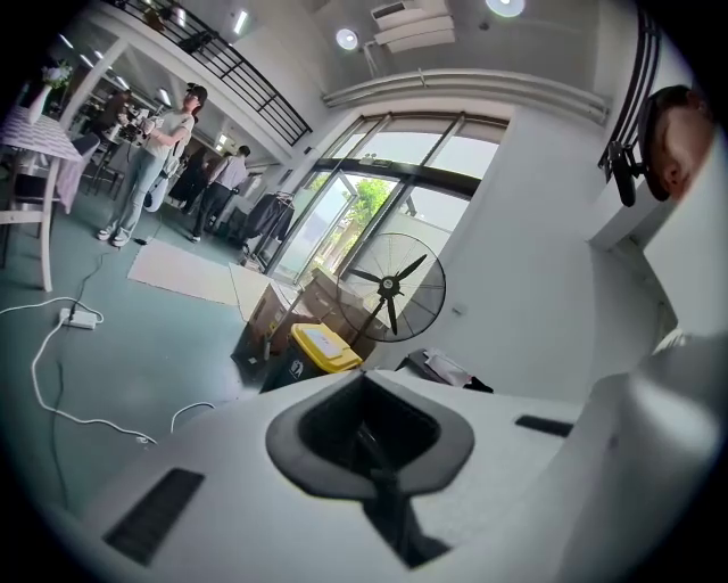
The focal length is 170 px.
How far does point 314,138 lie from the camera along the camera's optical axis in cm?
365.0

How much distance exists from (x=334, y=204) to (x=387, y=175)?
135.8 centimetres

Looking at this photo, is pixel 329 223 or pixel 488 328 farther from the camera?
pixel 329 223

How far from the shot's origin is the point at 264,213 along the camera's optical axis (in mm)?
2671

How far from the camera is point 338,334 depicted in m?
1.72

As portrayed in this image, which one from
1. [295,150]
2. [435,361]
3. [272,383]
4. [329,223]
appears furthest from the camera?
[295,150]

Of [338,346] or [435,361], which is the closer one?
[435,361]

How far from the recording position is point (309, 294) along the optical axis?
5.676ft

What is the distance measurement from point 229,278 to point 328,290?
153.1 centimetres

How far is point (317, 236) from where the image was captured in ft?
11.42

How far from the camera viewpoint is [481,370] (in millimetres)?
1050

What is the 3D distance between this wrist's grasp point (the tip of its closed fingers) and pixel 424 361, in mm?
696

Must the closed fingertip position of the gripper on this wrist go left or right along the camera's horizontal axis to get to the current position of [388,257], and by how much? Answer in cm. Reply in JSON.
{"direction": "right", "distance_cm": 18.4}

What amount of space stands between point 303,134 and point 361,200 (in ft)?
10.65

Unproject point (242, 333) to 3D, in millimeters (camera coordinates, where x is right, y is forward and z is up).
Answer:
(-1084, 1344, -394)

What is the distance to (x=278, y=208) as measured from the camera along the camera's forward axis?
9.179 feet

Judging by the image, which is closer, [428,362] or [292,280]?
[428,362]

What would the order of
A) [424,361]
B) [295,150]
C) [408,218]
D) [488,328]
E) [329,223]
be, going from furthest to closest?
[295,150]
[329,223]
[408,218]
[488,328]
[424,361]

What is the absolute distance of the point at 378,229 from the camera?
2.20m

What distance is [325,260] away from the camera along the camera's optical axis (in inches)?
131.67

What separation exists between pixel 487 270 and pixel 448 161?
193.6cm

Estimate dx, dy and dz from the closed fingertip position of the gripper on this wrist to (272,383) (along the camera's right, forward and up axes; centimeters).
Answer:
(-60.3, 86.2, -56.3)

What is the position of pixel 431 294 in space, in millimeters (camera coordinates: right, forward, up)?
(484, 1167, -35)

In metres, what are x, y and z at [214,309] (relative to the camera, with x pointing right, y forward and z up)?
(-1.399, 1.319, -0.186)

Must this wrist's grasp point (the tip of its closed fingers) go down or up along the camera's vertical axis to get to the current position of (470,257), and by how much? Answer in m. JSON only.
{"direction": "up", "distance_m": 0.319}

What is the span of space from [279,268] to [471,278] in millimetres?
3257

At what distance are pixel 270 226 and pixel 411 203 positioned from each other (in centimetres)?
247.5
